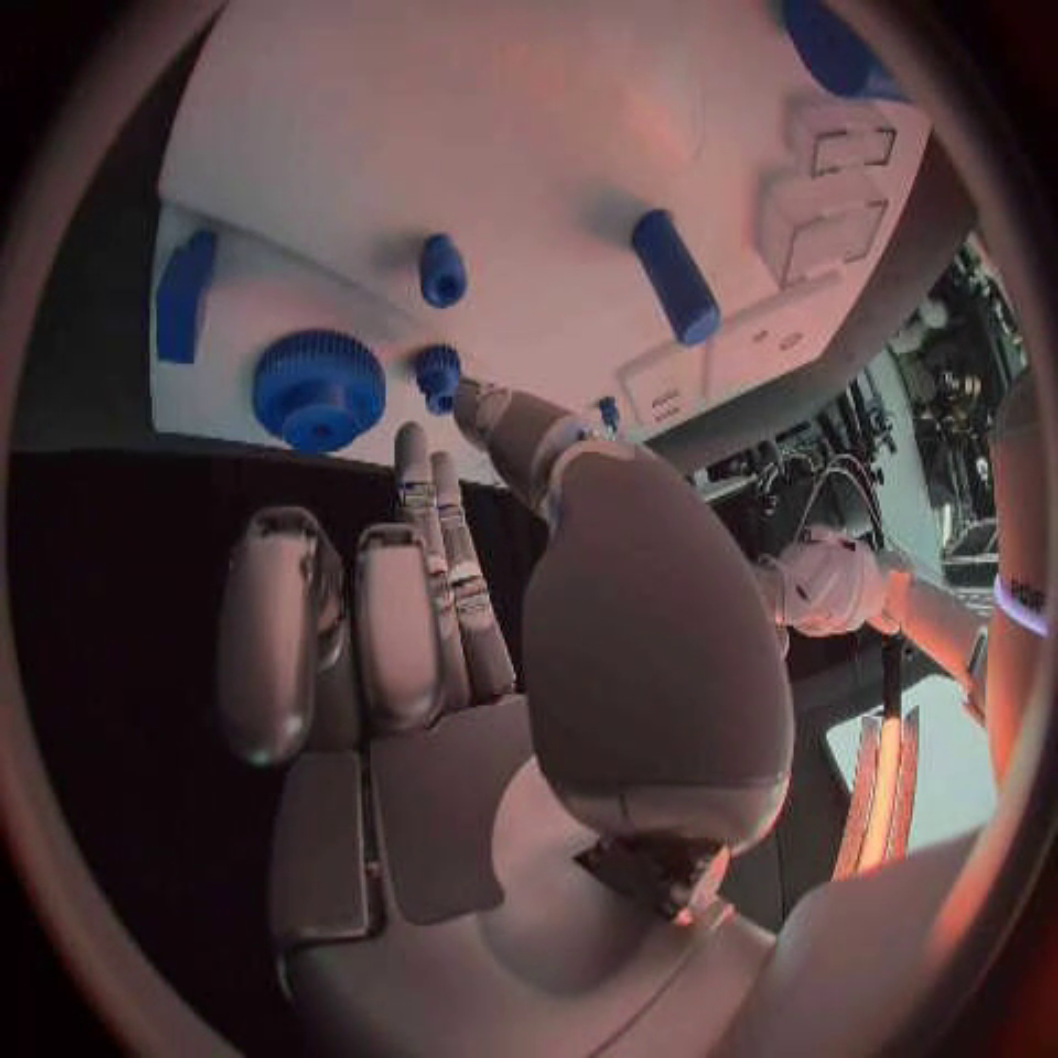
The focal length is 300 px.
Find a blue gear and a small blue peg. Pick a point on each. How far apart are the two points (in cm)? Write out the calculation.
Blue gear: at (318, 391), depth ≈ 9.6 cm
Small blue peg: at (439, 276), depth ≈ 6.7 cm
Difference across the image ≈ 5.9 cm
Depth difference = 9.6 - 6.7 = 2.9 cm
Total distance = sqrt(difference across the image^2 + depth difference^2) = sqrt(5.9^2 + 2.9^2) = 6.6 cm
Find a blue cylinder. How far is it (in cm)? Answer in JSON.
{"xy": [675, 274], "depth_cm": 7.2}
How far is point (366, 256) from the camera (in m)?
0.07
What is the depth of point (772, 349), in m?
0.18
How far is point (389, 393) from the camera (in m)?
0.14
